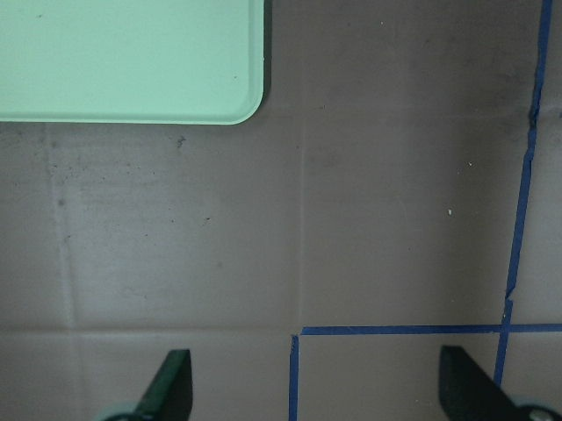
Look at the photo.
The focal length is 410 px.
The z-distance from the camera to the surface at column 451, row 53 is 39.1 cm.
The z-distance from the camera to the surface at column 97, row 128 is 39.7 cm.
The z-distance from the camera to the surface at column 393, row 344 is 45.9 cm.
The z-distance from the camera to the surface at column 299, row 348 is 45.7 cm.
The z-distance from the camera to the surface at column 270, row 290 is 44.0 cm.
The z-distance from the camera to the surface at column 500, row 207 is 42.7 cm.
